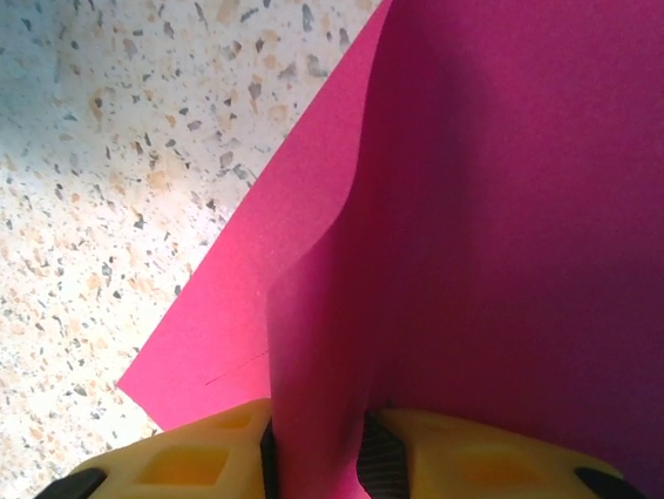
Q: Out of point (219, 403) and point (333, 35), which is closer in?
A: Point (333, 35)
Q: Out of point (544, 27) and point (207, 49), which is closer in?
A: Point (544, 27)
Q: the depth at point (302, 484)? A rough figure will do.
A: Approx. 8 cm
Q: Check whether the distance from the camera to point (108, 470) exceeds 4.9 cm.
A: Yes
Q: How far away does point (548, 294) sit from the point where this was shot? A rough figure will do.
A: Approx. 7 cm
